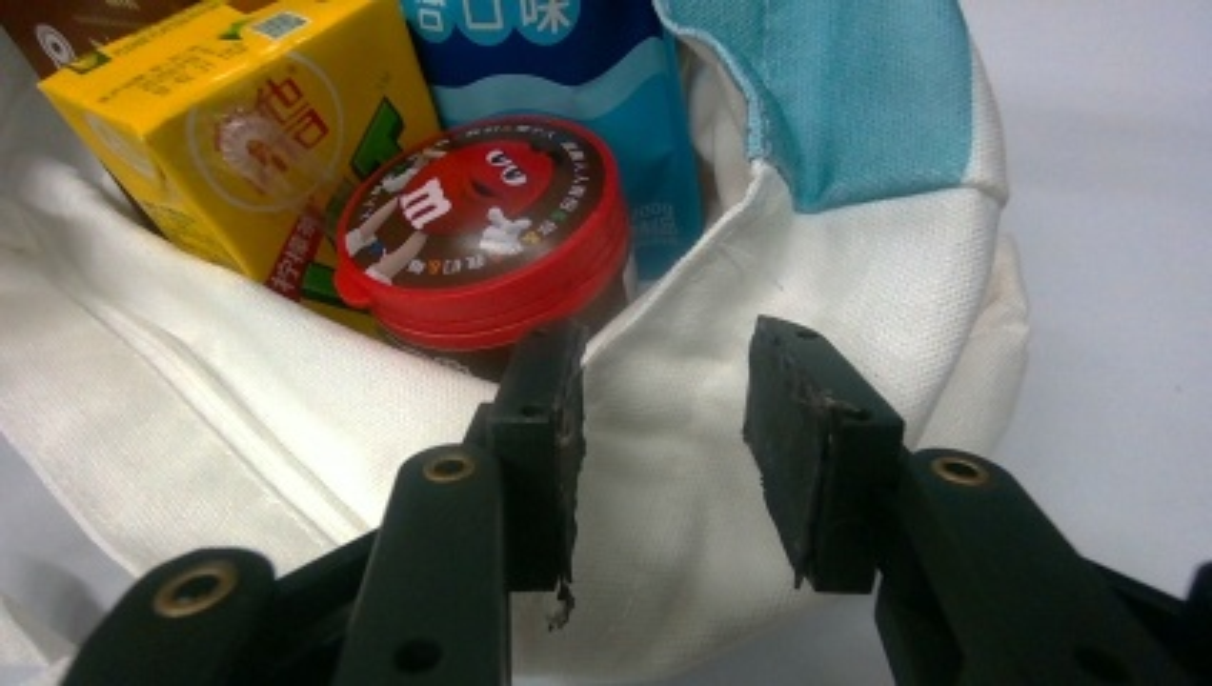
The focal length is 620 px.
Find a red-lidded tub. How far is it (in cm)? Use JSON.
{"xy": [487, 235], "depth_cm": 12.5}
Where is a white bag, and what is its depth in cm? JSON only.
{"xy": [212, 421], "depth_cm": 16.3}
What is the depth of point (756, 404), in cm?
9.9
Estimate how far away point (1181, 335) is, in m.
0.170
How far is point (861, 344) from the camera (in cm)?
11.1
